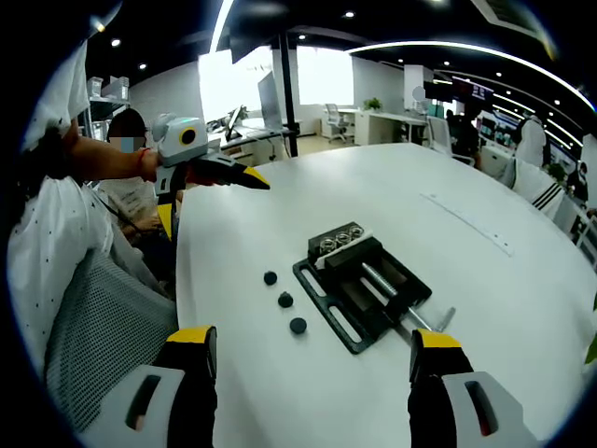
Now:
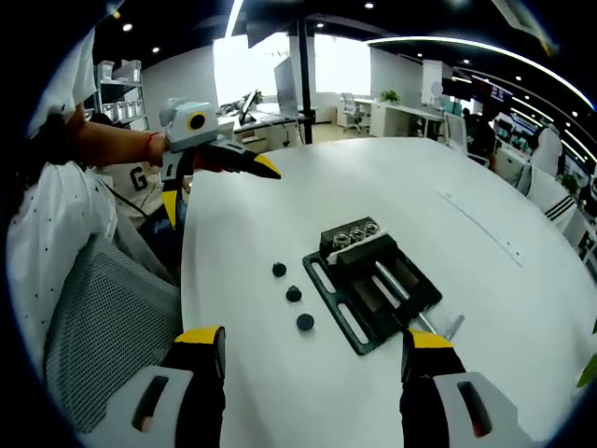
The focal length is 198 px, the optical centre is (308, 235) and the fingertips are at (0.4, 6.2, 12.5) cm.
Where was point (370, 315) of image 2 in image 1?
[361, 315]
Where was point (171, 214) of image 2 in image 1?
[166, 226]
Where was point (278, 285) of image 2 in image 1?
[270, 292]
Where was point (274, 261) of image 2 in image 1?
[265, 270]
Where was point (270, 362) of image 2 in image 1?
[266, 367]
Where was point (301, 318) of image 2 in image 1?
[294, 322]
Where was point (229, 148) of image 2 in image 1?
[219, 162]
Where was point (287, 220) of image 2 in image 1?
[276, 230]
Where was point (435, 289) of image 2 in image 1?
[424, 286]
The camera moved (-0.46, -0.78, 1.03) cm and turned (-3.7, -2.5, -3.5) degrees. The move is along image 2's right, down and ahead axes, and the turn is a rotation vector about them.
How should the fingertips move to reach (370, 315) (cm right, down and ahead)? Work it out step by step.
Match in image 1: (361, 315)
Lens distortion: too large to triangulate
Estimated depth: about 18.9 cm
Right of the camera: about 6.6 cm
Down from the camera: about 8.5 cm
Offset = (right, down, depth) - fingertips = (6.6, 8.5, 18.9) - (0.4, 6.2, 12.5) = (6.2, 2.3, 6.4) cm
Between the fingers? no
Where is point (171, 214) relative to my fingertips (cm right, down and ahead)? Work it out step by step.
Match in image 1: (166, 226)
Lens distortion: too large to triangulate
Estimated depth: about 17.9 cm
Right of the camera: about -15.1 cm
Down from the camera: about -2.4 cm
Offset = (right, down, depth) - fingertips = (-15.1, -2.4, 17.9) - (0.4, 6.2, 12.5) = (-15.5, -8.6, 5.4) cm
Between the fingers? no
